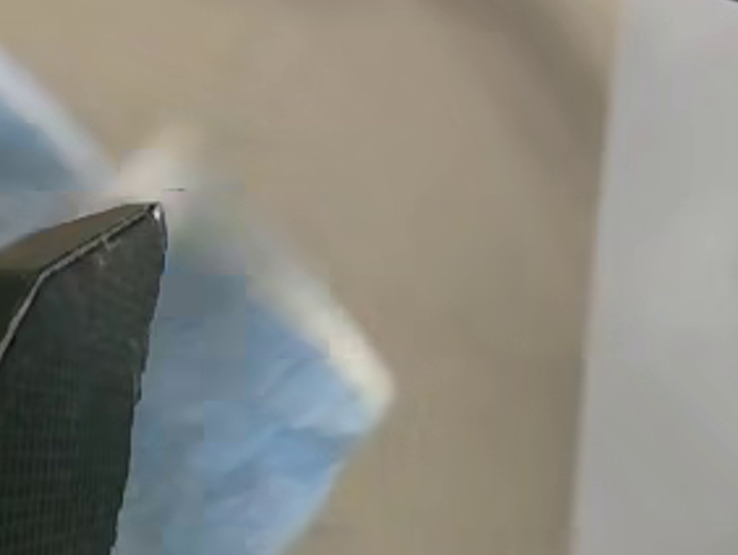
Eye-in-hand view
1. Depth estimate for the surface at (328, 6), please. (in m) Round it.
~0.34 meters
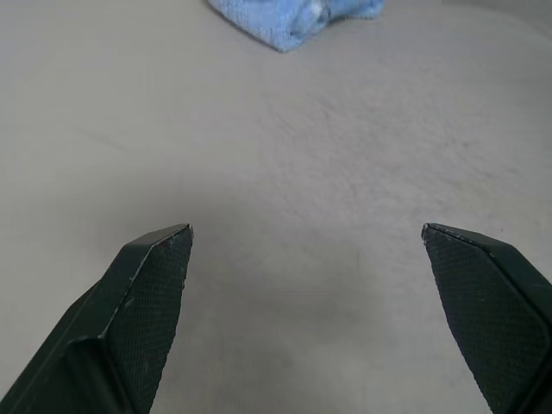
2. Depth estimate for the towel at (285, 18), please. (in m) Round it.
~0.27 meters
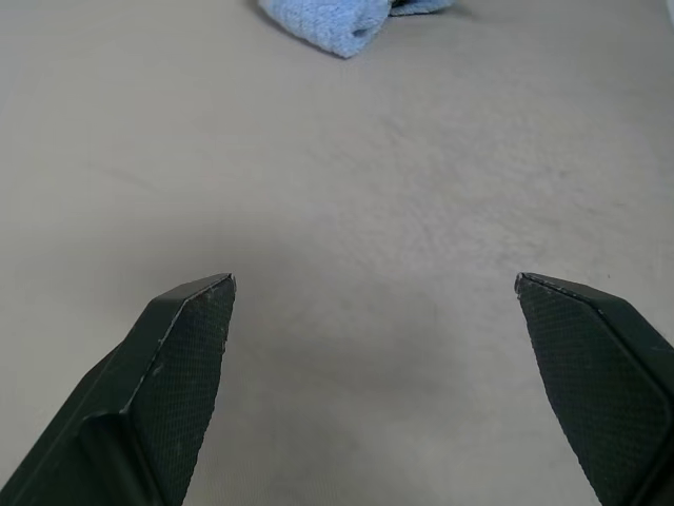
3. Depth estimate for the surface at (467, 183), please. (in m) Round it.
~0.21 meters
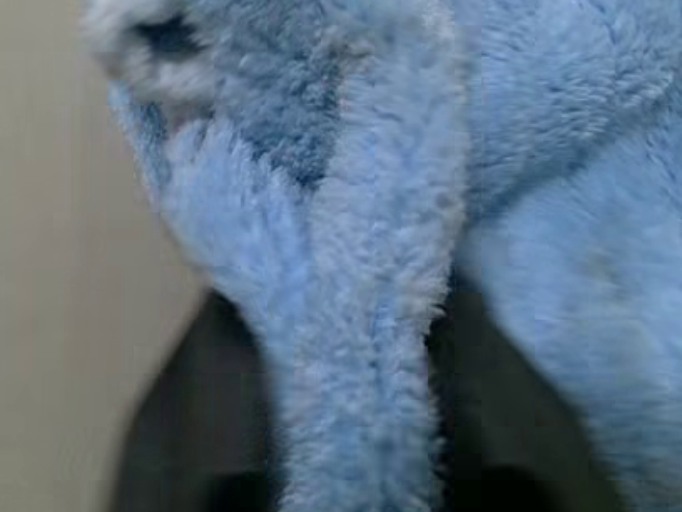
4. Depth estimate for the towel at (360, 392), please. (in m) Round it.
~0.06 meters
